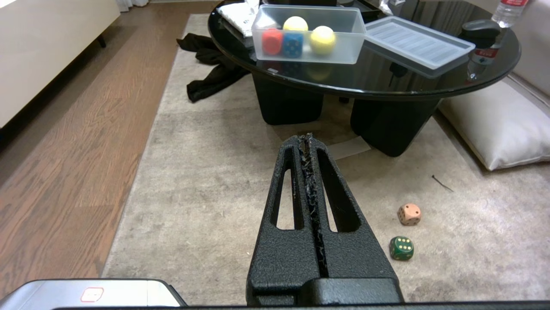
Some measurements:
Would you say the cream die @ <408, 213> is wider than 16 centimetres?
no
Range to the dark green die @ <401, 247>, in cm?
71.6 centimetres
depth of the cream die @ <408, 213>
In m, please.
0.797 metres
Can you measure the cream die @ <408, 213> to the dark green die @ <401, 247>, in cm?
12.1 centimetres
